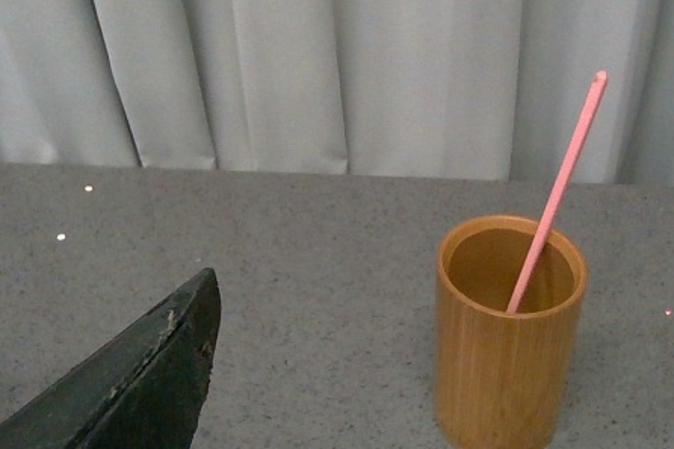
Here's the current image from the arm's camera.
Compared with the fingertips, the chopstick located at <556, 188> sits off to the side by 7.8 centimetres right.
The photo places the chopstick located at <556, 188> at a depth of 34.5 centimetres.
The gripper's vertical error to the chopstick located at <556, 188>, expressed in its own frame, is 12.2 centimetres down.
